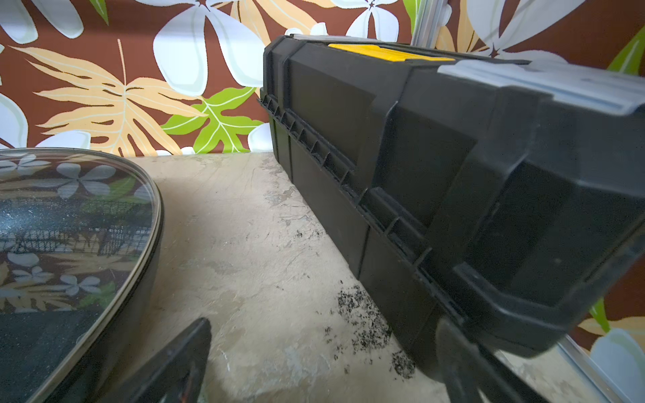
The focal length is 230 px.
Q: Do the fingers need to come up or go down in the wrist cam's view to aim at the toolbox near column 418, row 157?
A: Up
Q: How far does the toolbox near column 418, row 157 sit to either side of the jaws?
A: 0.053 metres to the right
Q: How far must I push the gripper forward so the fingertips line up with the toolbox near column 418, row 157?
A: 0.060 metres
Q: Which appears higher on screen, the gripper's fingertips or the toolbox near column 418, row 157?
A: The toolbox near column 418, row 157
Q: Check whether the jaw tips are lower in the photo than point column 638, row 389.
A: No
